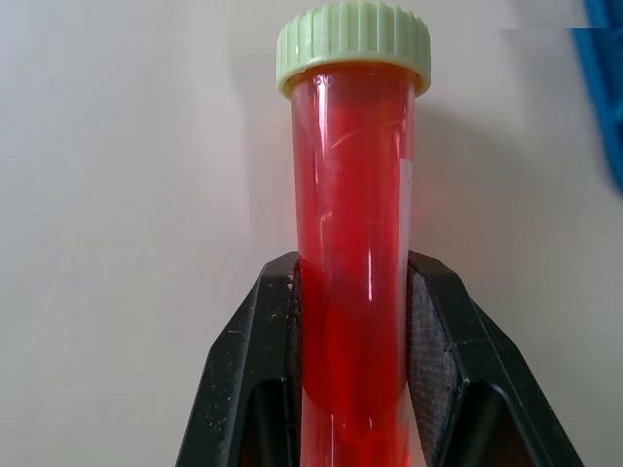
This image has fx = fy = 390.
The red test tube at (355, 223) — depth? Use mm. Approximately 81 millimeters.
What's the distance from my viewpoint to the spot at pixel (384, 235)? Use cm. Looks like 8.2 centimeters.
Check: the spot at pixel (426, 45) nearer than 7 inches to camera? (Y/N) Y
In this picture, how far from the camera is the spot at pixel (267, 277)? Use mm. That's 82 millimeters.
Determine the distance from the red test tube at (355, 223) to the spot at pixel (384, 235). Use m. Best guess: 0.007 meters.
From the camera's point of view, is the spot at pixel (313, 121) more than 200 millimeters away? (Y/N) N
